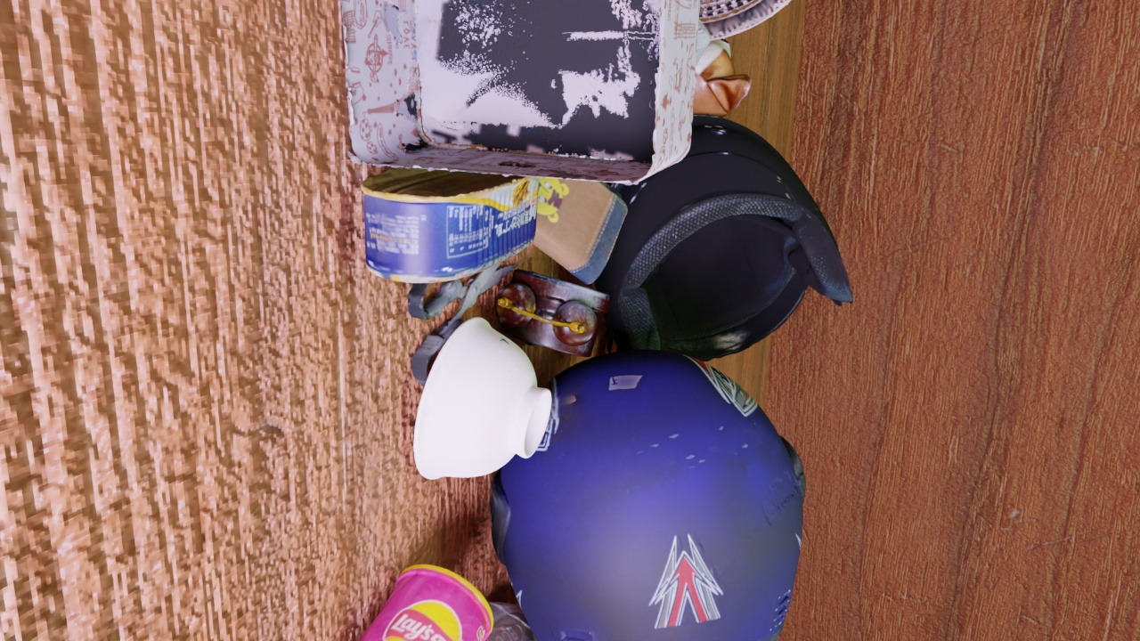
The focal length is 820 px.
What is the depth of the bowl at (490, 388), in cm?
56.9
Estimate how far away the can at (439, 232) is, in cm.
49.1
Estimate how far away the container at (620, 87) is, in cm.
57.5
